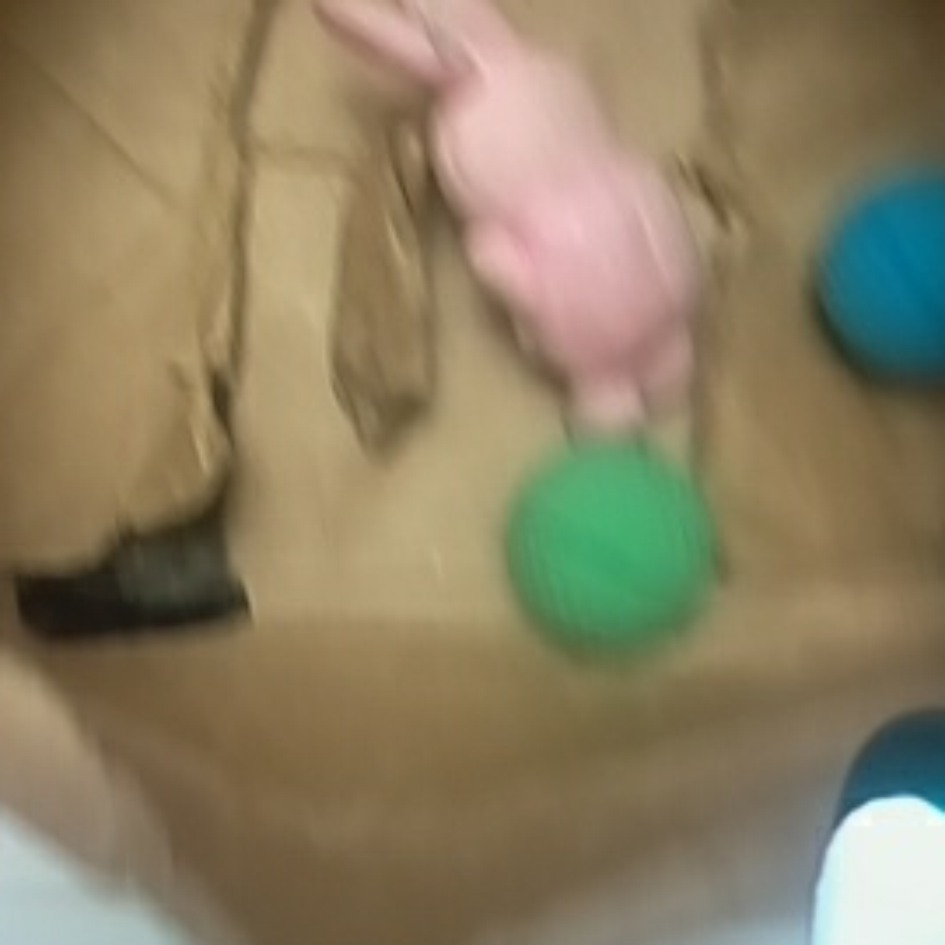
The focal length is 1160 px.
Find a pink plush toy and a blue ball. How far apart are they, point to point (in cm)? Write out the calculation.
Pink plush toy: pixel (579, 239), depth ≈ 21.2 cm
Blue ball: pixel (929, 267), depth ≈ 20.7 cm
Offset in the image plane ≈ 6.3 cm
Depth offset = 21.2 − 20.7 = 0.5 cm
Total distance = √(offset in the image plane² + depth offset²) = √(6.3² + 0.5²) = 6.3 cm
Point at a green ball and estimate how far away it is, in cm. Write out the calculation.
Position in the image: (610, 530)
Opposite edges: (610, 442), (610, 652)
Apparent size = 652 − 442 = 210 px
Real size ≈ 4.0 cm
Depth = focal length × real size ÷ apparent size = 1160 × 4.0 ÷ 210 = 22.1 cm
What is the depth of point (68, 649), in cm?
24.1
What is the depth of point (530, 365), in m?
0.24
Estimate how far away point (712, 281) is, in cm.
24.0
